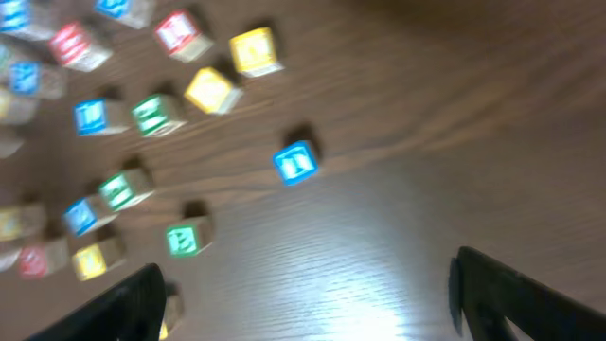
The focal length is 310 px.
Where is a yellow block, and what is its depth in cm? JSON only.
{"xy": [253, 51], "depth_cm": 26.3}
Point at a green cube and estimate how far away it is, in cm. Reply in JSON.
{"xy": [156, 117], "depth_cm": 28.6}
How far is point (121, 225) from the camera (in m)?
0.343
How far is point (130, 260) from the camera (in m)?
0.346
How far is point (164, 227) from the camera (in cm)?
33.3
